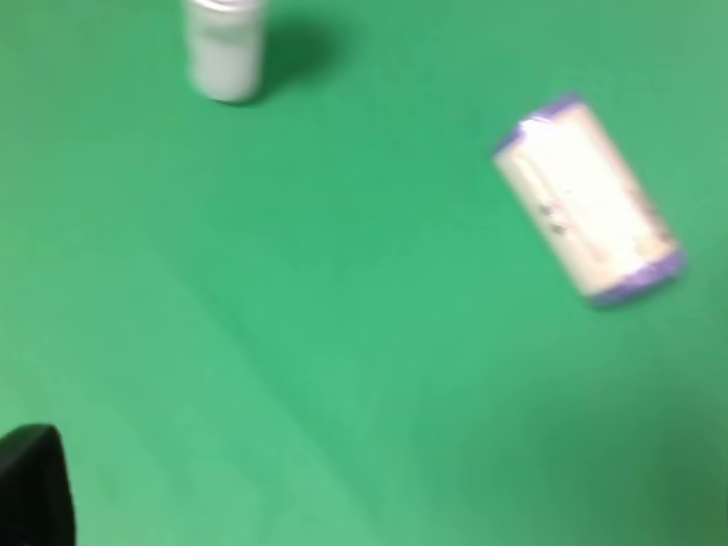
Question: Estimate depth: pixel 129,265. Answer in inches. Digits only.
Answer: 18.8

Question: What's the depth to pixel 702,308? Answer in inches. Digits only.
Answer: 21.6

Question: What depth would a depth sensor at the camera report for pixel 522,241? Answer in inches. Digits only.
Answer: 20.9

Question: Where along the depth axis is pixel 438,463, counting from the camera? Answer in inches. Digits only.
Answer: 19.5

Question: Work out how far pixel 59,6 is from the camera's viewpoint. Answer in inches. Digits only.
Answer: 19.5

Question: Between pixel 59,6 and pixel 129,265, what's the distance? Answer in inches. Digits only.
Answer: 6.2

Question: Estimate the camera's range to pixel 582,410. Answer in inches. Digits only.
Answer: 20.5

Question: Give me the range from the camera to pixel 646,468. Answer in inches. Digits only.
Answer: 20.5

